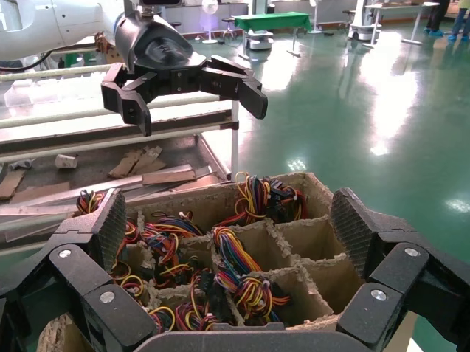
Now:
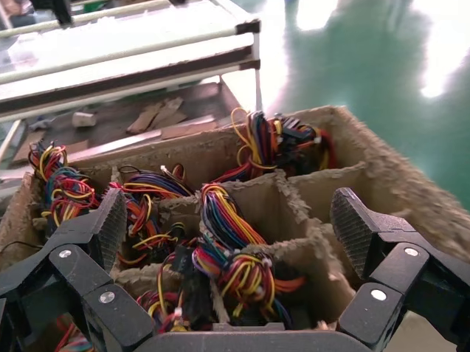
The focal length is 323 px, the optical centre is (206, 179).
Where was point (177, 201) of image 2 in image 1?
[194, 239]
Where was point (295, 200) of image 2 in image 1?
[281, 241]
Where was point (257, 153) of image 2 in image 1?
[252, 205]
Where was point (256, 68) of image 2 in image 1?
[234, 128]
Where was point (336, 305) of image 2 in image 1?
[313, 315]
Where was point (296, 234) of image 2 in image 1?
[282, 265]
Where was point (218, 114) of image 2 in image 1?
[195, 164]
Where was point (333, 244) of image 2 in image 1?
[310, 271]
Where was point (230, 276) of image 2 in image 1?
[243, 292]
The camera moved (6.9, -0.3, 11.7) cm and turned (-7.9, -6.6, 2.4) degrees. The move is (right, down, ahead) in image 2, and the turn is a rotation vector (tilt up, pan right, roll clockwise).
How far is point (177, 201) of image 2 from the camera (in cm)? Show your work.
Same point in image 1: (194, 239)
Lens distortion: small
Without the rotation = (194, 239) rotated by (7.9, 6.6, -2.4) degrees = (233, 194)
Disparity in x = 233 - 177 = 56 px
Pixels from centre = 233 - 206 = 27 px
Depth = (focal length * move right - pixels from centre * move ahead) / disparity = (323 * 6.9 - 27 * 11.7) / 56 = (2228.7 - 315.9) / 56 = 1912.8 / 56 = 34.2 cm
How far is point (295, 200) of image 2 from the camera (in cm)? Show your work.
Same point in image 1: (281, 241)
Lens distortion: small
Without the rotation = (281, 241) rotated by (7.9, 6.6, -2.4) degrees = (322, 193)
Disparity in x = 322 - 295 = 27 px
Pixels from centre = 322 - 206 = 116 px
Depth = (focal length * move right - pixels from centre * move ahead) / disparity = (323 * 6.9 - 116 * 11.7) / 27 = (2228.7 - 1357.2) / 27 = 871.5 / 27 = 32.3 cm
